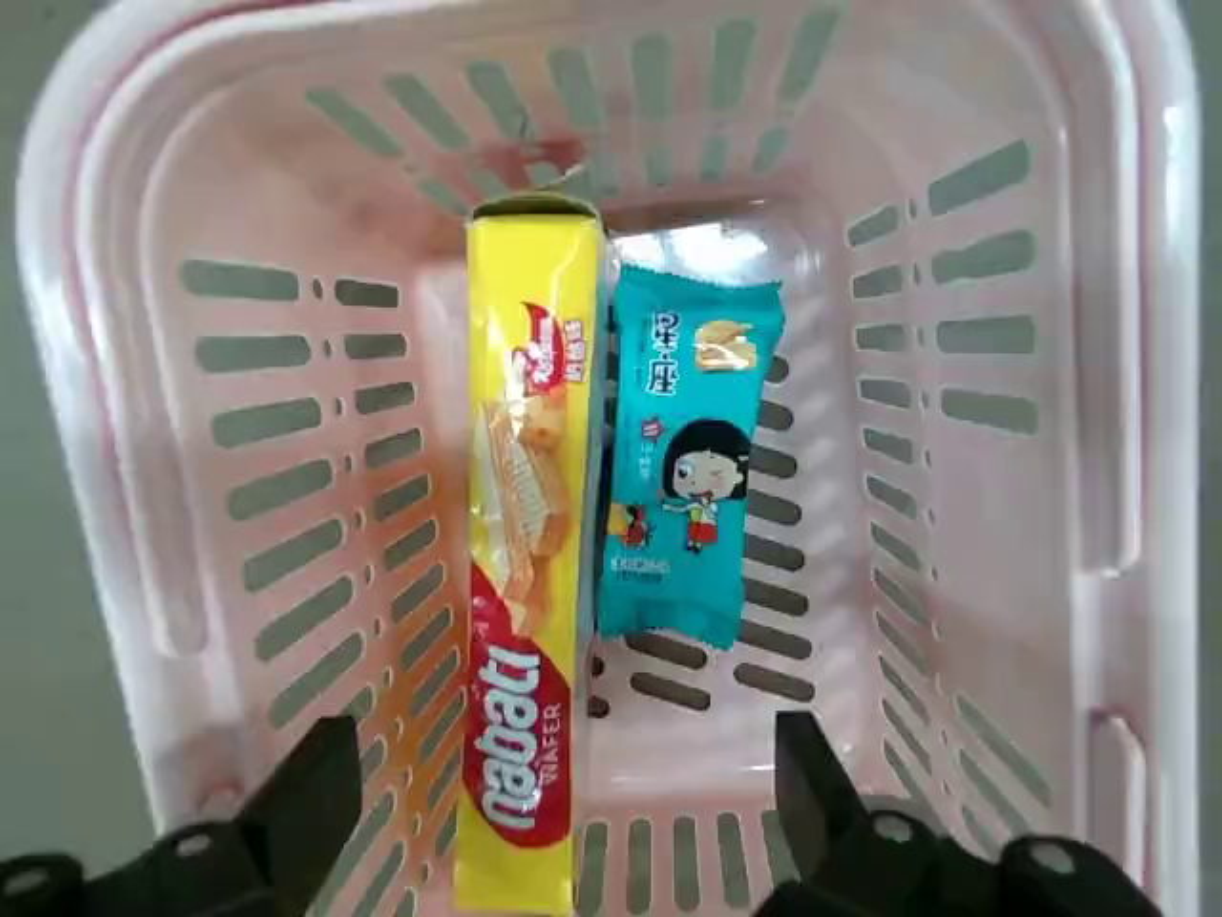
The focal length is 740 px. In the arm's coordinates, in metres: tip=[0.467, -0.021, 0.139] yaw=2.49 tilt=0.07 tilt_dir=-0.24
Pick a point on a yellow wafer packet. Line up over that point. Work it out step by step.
Yellow wafer packet: pixel (520, 631)
Where the gripper would land: (599, 613)
Error right in the image ≈ -0.018 m
Error up in the image ≈ 0.005 m (measured parallel to the ground, though from here the point appears below the landing spot)
Image right, in the arm's axes = (cos(yaw), sin(yaw)) = (cos(2.49), sin(2.49)) = (-0.795, 0.606)
Image up, in the arm's axes = (-sin(yaw), cos(yaw)) = (-0.606, -0.795)
Move = error right · image right + error up · image up = -0.018 · (-0.795, 0.606) + 0.005 · (-0.606, -0.795) = (0.011, -0.015) m
Goal = tip + move = (0.467, -0.021) + (0.011, -0.015) = (0.478, -0.036) m
Distance to move = √(0.011² + (-0.015)²) = 0.019 m
Lined up before the move (within 0.02 m)? 0.019 < 0.02, so yes
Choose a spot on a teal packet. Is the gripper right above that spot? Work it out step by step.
Teal packet: pixel (678, 490)
Where the gripper would land: (599, 613)
Error right in the image ≈ 0.024 m
Error up in the image ≈ 0.031 m
Image right, in the arm's axes = (cos(yaw), sin(yaw)) = (cos(2.49), sin(2.49)) = (-0.795, 0.606)
Image up, in the arm's axes = (-sin(yaw), cos(yaw)) = (-0.606, -0.795)
Move = error right · image right + error up · image up = 0.024 · (-0.795, 0.606) + 0.031 · (-0.606, -0.795) = (-0.038, -0.010) m
Goal = tip + move = (0.467, -0.021) + (-0.038, -0.010) = (0.429, -0.031) m
Distance to move = √((-0.038)² + (-0.010)²) = 0.039 m
Lined up (within 0.02 m)? 0.039 ≥ 0.02, so no
